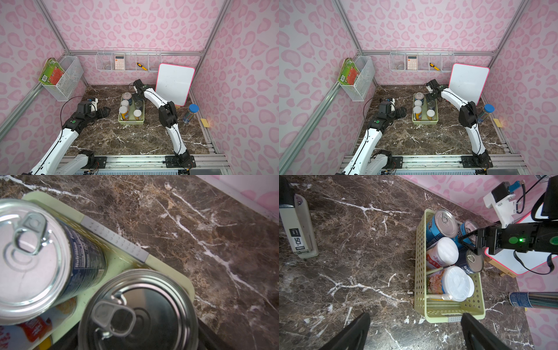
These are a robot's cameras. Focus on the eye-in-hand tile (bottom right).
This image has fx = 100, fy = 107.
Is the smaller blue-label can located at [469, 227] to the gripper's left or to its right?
right

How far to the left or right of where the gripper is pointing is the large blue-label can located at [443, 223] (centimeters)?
7.6 cm right

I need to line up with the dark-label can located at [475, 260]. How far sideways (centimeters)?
17.6 cm right

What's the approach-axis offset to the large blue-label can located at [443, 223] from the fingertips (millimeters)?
216 mm

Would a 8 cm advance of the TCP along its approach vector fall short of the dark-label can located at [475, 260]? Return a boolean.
true

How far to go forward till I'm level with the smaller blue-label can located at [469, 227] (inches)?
10.5 in

